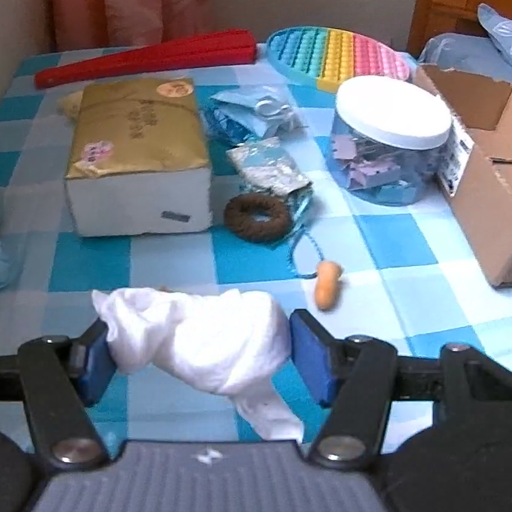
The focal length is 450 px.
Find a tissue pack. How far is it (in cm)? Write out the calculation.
Position in the image: (138, 171)
Opposite edges: (69, 159), (207, 153)
Span in pixels = √((207 − 69)² + (159 − 153)²) = 138 px
Real span ≈ 9.1 cm
Depth = focal length × real span / span in pixels = 450 × 9.1 / 138 = 29.7 cm
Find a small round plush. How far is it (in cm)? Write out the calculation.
Position in the image: (259, 217)
Opposite edges: (223, 217), (291, 217)
Span in pixels = 291 − 223 = 68 px
Real span ≈ 4.8 cm
Depth = focal length × real span / span in pixels = 450 × 4.8 / 68 = 31.8 cm
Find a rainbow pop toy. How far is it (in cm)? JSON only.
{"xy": [320, 57], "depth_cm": 54.8}
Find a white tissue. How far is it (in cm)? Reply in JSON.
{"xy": [225, 343], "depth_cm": 13.3}
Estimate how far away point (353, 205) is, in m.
0.351
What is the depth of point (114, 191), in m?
0.288
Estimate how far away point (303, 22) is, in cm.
123.3
